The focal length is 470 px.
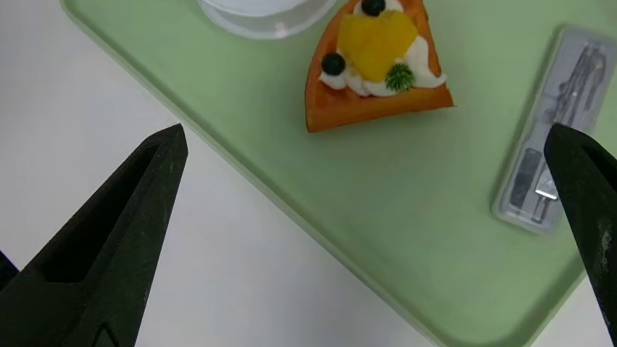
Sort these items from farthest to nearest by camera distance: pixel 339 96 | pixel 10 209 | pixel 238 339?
1. pixel 10 209
2. pixel 238 339
3. pixel 339 96

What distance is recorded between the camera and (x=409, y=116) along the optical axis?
28.9cm

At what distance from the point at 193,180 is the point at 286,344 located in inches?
4.53

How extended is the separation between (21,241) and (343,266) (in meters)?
0.207

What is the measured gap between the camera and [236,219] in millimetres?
294

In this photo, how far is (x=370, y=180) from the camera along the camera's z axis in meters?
0.286

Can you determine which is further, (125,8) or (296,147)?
(125,8)

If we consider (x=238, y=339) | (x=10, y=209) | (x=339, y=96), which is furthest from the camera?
(x=10, y=209)

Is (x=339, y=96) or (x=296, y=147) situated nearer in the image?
(x=339, y=96)

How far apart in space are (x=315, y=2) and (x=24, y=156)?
0.712 feet

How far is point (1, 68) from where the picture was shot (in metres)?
0.327

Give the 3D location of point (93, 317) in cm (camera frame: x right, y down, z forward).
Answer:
(-3.2, 2.2, 7.3)

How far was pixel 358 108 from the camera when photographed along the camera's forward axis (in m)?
0.259

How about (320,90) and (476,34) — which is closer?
(320,90)

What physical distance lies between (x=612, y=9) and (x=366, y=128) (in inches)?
6.79

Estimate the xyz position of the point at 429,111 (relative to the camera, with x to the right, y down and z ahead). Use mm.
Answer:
(75, -38, 288)

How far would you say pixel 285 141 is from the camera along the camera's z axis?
0.971 feet

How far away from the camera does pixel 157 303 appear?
0.959 ft

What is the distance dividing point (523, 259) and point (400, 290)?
0.073 meters

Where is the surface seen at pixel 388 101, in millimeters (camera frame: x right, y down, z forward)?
(44, -40, 257)

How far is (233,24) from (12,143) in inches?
6.62

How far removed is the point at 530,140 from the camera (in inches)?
10.50

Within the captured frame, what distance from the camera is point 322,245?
11.20 inches
